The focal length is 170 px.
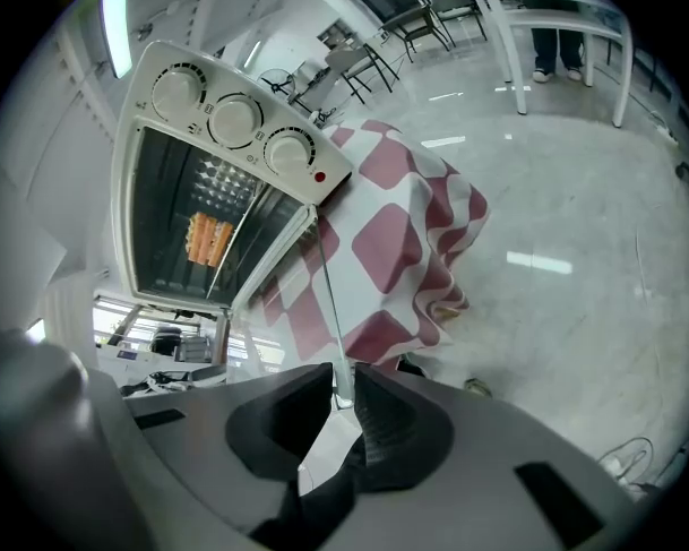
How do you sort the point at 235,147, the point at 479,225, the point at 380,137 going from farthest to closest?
the point at 479,225, the point at 380,137, the point at 235,147

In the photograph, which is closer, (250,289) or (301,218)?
(301,218)

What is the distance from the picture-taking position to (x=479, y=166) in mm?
712

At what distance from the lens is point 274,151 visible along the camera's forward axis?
0.137 m

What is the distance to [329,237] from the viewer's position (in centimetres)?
22.0

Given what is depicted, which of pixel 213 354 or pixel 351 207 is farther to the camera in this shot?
pixel 213 354

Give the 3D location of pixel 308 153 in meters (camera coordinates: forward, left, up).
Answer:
(0.155, 0.038, 0.129)

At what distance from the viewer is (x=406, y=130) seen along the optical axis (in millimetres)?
1143

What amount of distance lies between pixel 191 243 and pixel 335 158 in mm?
283

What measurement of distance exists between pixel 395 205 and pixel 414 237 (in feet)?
0.129

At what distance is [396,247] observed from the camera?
155 millimetres

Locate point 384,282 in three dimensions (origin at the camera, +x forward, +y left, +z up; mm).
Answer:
(155, -37, -6)

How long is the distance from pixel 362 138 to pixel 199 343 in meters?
4.386

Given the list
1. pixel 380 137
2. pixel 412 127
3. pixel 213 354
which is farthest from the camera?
pixel 213 354

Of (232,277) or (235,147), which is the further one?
(232,277)

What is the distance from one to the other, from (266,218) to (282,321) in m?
0.160

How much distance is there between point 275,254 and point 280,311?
97 millimetres

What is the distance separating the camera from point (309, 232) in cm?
25.6

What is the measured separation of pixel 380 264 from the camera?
162mm

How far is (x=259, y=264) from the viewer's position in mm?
292

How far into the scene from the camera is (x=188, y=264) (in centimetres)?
32.4

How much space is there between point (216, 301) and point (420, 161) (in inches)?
18.41

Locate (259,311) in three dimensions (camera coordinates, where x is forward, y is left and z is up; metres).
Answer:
(0.314, 0.169, -0.072)
